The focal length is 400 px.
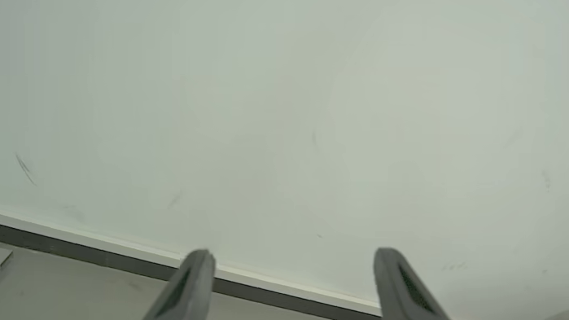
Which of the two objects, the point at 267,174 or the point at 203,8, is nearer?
the point at 203,8

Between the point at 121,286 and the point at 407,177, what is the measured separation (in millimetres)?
575

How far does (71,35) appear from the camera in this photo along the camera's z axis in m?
0.622

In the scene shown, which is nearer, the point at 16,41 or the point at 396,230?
the point at 16,41

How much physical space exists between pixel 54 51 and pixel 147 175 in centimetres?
23.2

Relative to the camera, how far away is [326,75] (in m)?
0.645

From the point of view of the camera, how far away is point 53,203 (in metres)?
0.723

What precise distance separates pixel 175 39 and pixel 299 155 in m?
0.263

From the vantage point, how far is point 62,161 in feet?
2.275

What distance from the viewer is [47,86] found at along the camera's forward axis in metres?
0.648

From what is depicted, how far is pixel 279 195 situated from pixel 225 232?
0.129 metres

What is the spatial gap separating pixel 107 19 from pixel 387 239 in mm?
597

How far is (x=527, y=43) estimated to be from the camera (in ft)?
2.058

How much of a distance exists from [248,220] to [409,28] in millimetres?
411

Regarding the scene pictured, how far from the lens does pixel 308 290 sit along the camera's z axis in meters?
0.793

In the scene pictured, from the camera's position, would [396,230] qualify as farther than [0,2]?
Yes

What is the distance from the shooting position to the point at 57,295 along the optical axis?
2.211 feet

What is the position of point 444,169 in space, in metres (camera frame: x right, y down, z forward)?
(0.282, 0.018, 0.703)

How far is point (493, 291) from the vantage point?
31.82 inches

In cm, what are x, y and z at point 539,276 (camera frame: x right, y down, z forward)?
(53.4, 24.0, 79.3)

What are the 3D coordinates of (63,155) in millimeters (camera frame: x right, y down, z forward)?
(-378, -8, 689)
